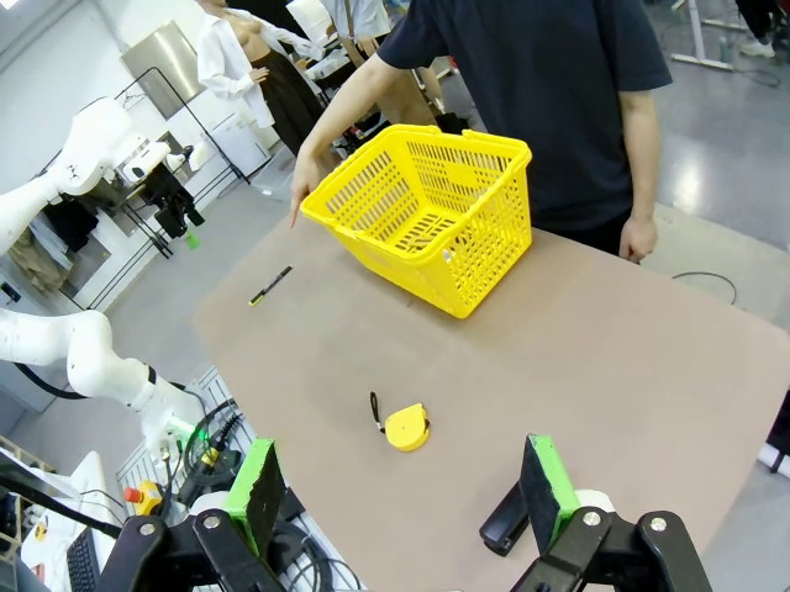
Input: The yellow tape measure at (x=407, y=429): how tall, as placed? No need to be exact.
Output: 1 inch
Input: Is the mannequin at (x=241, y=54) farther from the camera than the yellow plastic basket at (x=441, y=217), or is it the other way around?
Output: The mannequin
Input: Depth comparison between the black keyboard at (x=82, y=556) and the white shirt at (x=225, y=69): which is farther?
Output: The white shirt
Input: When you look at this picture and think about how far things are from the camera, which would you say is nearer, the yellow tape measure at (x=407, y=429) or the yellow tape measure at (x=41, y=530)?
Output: The yellow tape measure at (x=407, y=429)
